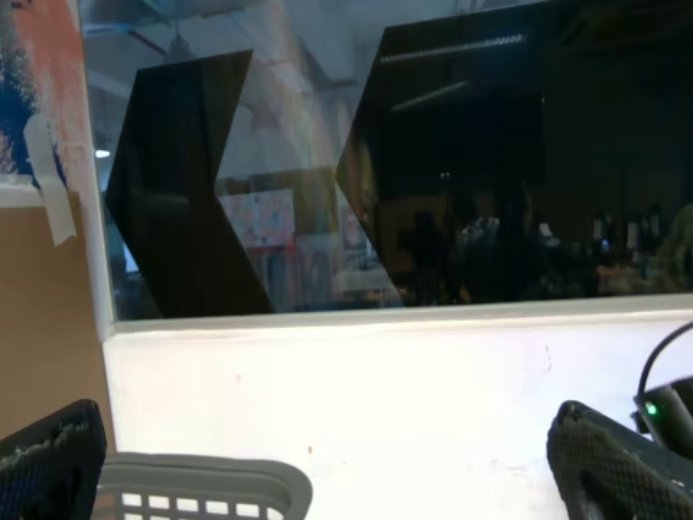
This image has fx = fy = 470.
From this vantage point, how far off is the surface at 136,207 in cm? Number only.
77.5

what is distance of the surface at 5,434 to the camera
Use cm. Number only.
56.6

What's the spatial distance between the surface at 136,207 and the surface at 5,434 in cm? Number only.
38.2

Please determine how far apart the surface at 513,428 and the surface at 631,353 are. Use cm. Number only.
18.8

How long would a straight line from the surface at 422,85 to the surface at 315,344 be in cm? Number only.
41.2

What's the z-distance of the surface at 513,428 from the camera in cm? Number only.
67.6

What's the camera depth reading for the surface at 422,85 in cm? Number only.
68.7

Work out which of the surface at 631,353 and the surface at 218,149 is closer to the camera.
surface at 631,353

